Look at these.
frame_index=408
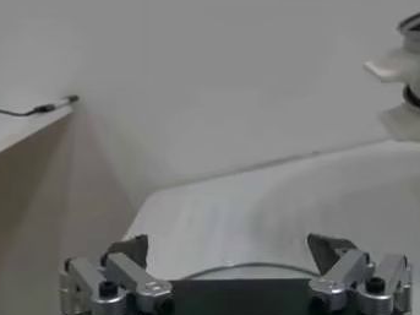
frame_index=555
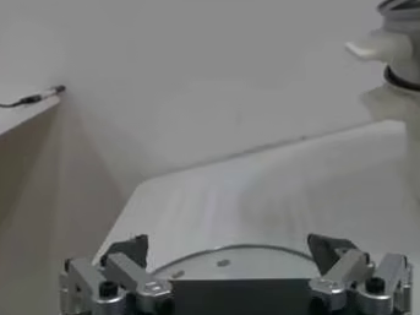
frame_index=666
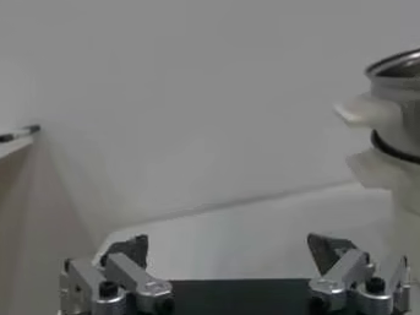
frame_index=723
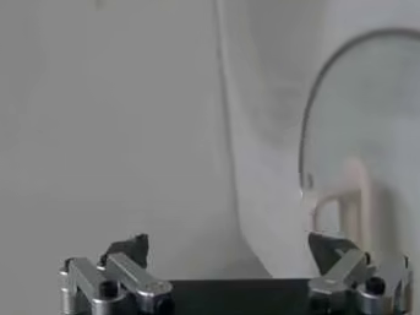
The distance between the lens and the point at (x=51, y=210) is 0.683 m.
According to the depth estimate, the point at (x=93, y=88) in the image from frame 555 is 0.751 m from the camera.
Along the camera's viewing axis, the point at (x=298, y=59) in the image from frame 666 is 0.661 m out.
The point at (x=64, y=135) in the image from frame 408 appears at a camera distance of 0.790 m.
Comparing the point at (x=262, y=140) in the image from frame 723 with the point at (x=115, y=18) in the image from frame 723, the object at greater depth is the point at (x=115, y=18) in the image from frame 723.
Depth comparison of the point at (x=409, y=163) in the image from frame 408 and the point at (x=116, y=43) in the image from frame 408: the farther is the point at (x=116, y=43) in the image from frame 408.
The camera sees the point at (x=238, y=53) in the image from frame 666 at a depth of 0.666 m.
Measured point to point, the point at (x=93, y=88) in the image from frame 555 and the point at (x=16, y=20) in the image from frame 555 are 0.183 m apart.
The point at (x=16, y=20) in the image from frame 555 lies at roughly 0.721 m from the camera.
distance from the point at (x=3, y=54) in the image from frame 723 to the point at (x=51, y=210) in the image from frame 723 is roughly 0.262 m
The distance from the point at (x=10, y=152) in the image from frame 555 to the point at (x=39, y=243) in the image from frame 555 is 0.214 m.
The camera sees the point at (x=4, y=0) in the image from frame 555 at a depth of 0.710 m.
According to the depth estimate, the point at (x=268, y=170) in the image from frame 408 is 0.733 m from the camera.
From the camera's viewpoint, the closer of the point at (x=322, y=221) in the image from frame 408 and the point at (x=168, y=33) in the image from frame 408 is the point at (x=322, y=221) in the image from frame 408.
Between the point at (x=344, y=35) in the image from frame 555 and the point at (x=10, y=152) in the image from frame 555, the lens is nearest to the point at (x=344, y=35) in the image from frame 555.
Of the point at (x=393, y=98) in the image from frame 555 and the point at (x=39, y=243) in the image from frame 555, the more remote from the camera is the point at (x=39, y=243) in the image from frame 555.
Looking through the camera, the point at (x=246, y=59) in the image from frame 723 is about 0.559 m away.
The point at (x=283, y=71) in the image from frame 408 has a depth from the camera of 0.694 m.
